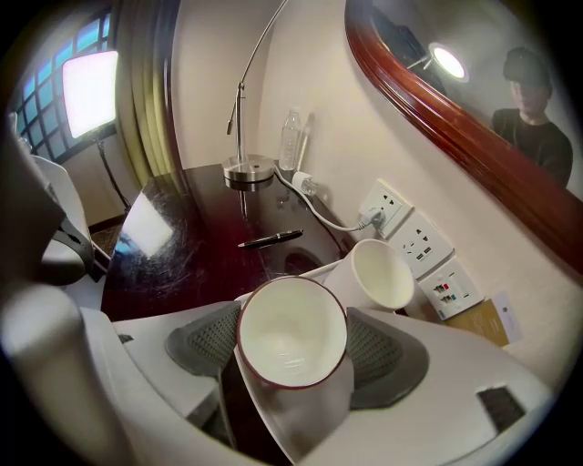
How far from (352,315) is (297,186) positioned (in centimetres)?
36.3

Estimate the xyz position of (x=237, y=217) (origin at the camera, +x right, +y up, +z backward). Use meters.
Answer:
(-0.129, 0.043, -0.295)

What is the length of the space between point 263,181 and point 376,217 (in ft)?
1.118

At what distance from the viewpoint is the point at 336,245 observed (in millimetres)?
291

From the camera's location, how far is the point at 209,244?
23.7 centimetres

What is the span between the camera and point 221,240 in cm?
24.8

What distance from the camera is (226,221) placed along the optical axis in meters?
0.281

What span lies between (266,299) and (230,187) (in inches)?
14.33

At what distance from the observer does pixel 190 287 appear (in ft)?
0.590

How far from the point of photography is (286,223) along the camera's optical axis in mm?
307

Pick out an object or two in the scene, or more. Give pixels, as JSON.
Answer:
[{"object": "tray", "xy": [296, 420]}]

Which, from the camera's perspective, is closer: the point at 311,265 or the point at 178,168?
the point at 311,265

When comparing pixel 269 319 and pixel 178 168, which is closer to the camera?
pixel 269 319

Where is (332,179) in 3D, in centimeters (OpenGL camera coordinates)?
(10.6, 15.8, -36.0)

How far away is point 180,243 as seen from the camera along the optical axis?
0.225m

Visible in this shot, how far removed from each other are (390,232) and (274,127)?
726 millimetres

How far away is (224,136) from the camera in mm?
764

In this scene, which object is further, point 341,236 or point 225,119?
point 225,119
